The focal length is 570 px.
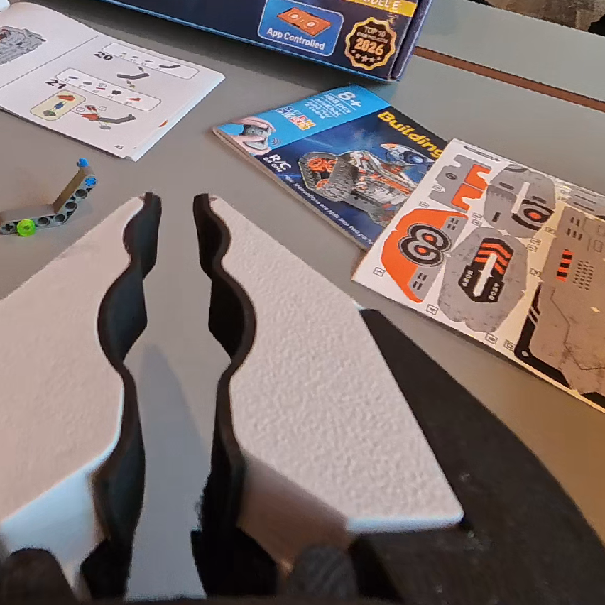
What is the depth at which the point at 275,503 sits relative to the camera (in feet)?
0.24

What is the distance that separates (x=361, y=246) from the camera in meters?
0.29

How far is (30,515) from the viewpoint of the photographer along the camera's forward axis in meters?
0.06

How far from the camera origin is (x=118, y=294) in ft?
0.31

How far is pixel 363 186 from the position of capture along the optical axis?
324 millimetres
